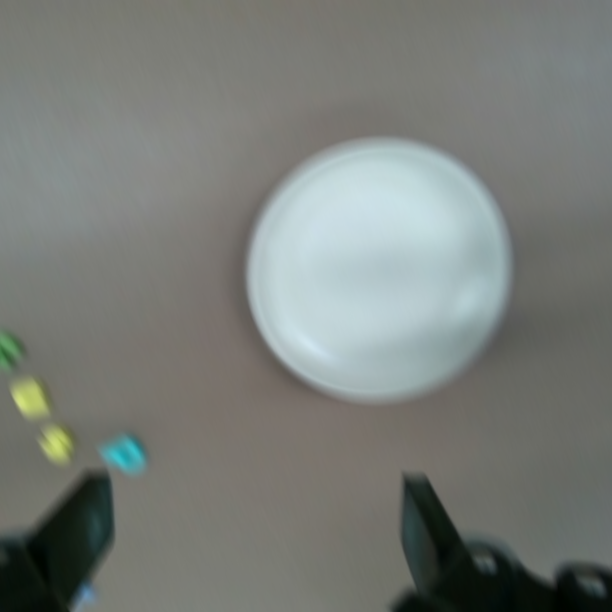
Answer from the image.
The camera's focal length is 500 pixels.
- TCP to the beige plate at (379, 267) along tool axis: 24.0cm.
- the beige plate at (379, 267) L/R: Right.
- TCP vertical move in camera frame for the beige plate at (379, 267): Up.
